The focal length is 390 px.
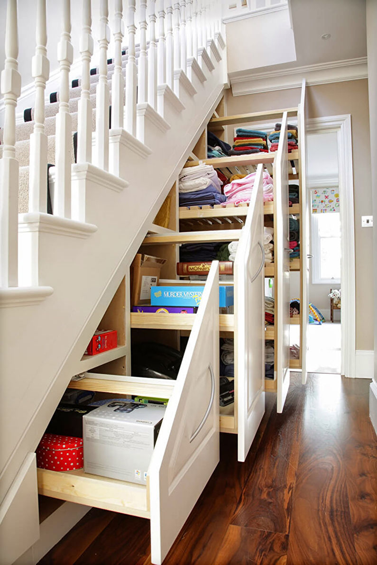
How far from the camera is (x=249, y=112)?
3.08 m

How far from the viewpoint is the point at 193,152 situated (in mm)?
2357

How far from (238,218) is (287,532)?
61.2 inches

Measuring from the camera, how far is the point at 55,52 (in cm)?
314

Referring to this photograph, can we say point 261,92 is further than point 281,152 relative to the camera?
Yes

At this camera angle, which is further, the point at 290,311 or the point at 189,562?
the point at 290,311

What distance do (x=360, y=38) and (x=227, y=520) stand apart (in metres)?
2.82

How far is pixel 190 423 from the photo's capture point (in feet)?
3.23

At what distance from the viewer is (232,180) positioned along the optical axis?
6.95 ft

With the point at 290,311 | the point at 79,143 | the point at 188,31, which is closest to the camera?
the point at 79,143

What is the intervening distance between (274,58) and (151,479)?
2.92 metres

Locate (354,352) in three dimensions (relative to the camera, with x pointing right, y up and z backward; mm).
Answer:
(1208, -511, -2830)

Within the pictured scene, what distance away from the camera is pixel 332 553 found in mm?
951

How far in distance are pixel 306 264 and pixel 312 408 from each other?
2.81 feet

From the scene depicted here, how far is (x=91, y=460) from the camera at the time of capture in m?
1.00

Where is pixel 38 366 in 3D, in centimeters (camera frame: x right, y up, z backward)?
(-37, -20, -95)

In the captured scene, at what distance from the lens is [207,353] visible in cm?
114

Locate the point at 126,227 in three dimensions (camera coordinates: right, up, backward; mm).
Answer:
(-223, 197, -1392)

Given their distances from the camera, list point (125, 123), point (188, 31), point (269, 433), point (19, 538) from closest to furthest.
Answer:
point (19, 538), point (125, 123), point (269, 433), point (188, 31)

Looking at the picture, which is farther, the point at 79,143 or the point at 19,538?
the point at 79,143

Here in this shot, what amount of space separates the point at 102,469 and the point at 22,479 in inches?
7.5

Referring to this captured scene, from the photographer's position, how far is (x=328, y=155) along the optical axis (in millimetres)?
5758

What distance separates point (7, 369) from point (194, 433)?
1.62 ft
